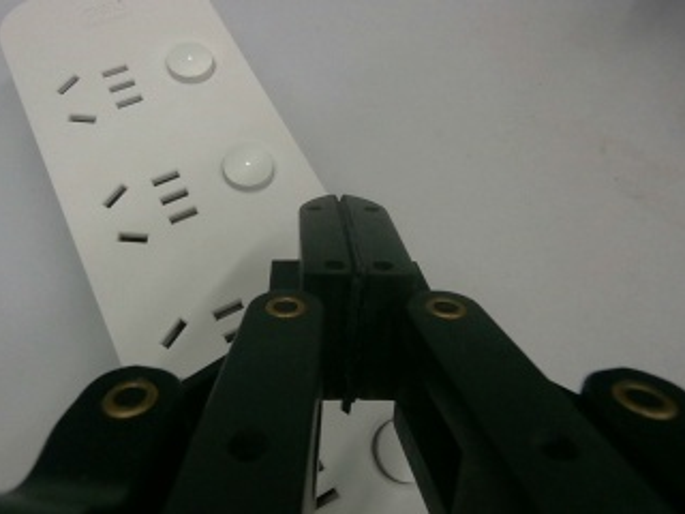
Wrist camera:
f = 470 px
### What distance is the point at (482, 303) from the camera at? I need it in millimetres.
Roughly 162 millimeters

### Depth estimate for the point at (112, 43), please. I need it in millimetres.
Roughly 142 millimeters

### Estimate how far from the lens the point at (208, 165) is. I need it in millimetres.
Roughly 131 millimeters

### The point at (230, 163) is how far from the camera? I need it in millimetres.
Roughly 130 millimeters

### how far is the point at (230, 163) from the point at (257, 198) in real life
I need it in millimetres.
Roughly 13 millimeters

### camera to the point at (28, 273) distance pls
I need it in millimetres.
Roughly 140 millimeters

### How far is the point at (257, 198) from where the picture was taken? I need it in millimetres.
Roughly 129 millimeters

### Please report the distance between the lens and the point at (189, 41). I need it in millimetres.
Roughly 145 millimeters

